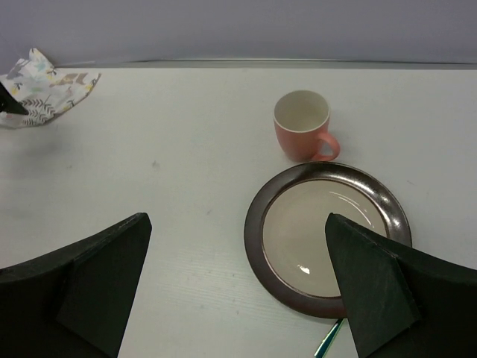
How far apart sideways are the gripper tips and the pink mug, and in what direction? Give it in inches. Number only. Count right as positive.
4.0
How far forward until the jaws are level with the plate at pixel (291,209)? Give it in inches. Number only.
7.2
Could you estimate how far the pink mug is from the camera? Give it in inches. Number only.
18.2
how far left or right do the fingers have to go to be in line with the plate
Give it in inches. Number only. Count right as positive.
3.3
